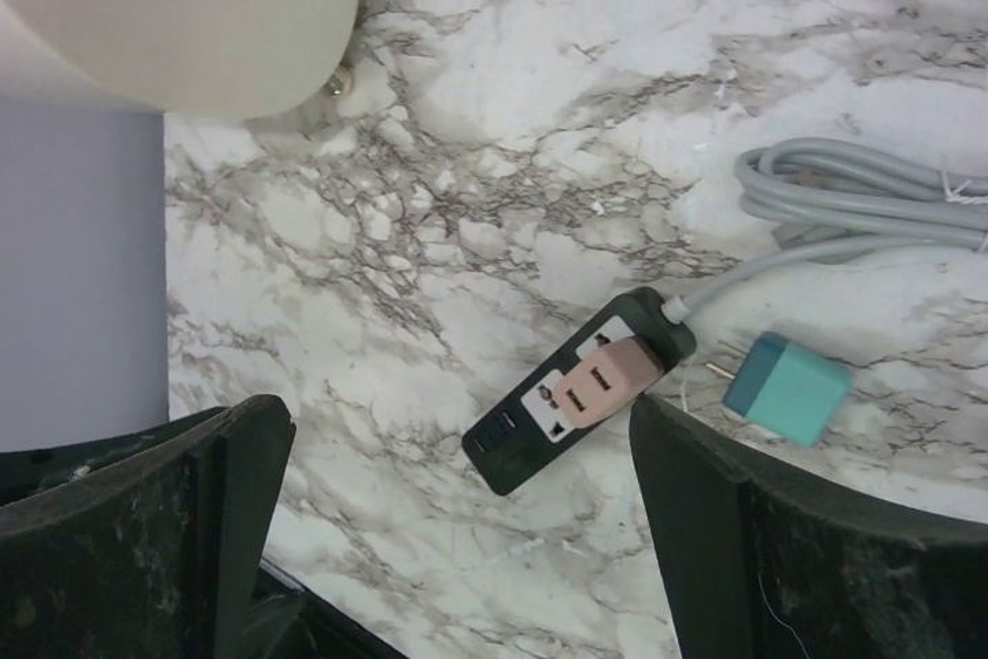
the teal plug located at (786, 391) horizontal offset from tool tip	15 cm right
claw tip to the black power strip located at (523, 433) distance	22 cm
